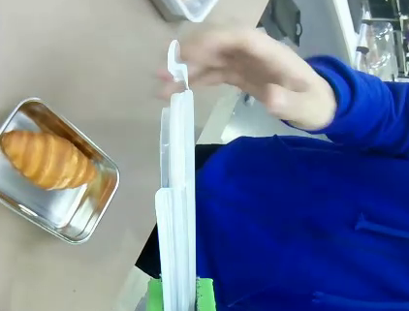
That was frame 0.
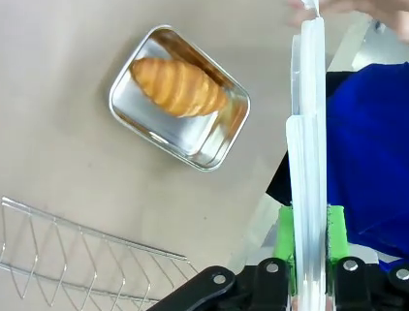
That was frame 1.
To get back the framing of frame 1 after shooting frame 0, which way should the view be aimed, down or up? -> down
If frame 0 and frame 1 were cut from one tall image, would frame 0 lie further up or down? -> up
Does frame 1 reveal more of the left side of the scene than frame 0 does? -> yes
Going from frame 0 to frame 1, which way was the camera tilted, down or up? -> down
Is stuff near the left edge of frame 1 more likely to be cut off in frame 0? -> yes
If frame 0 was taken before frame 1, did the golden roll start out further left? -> yes
